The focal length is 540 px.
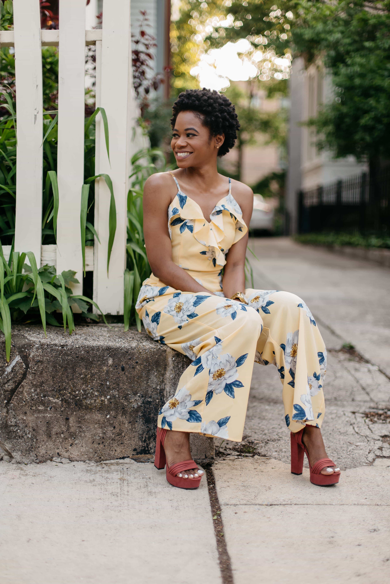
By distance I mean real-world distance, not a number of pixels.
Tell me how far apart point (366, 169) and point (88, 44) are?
1455cm

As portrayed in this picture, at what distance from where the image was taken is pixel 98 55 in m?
2.50

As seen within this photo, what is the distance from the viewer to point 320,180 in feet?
55.3

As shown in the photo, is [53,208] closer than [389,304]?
Yes

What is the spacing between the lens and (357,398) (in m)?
3.15

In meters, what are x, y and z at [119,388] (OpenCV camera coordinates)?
(-0.32, 0.40, 2.26)

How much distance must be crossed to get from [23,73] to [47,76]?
0.82 metres

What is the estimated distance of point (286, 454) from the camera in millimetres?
2404

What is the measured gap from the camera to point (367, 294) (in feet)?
20.9

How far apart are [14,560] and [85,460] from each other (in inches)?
27.6

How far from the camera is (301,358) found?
211cm

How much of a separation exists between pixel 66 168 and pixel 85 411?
3.65 ft

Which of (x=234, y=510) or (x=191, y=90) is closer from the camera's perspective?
(x=234, y=510)

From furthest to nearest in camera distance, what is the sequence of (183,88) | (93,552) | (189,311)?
(183,88) > (189,311) > (93,552)

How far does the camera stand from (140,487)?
206 cm

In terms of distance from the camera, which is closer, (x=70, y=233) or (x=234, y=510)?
(x=234, y=510)

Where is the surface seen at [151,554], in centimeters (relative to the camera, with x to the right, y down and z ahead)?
(-13, 79, 163)

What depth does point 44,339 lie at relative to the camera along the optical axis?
2275 millimetres

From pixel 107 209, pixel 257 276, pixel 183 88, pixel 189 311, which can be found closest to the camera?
pixel 189 311

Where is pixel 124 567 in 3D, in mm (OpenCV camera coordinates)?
(-205, 801, 1564)

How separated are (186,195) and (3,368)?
1.07 meters

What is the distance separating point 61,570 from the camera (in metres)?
1.54

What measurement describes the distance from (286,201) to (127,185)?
71.1 feet
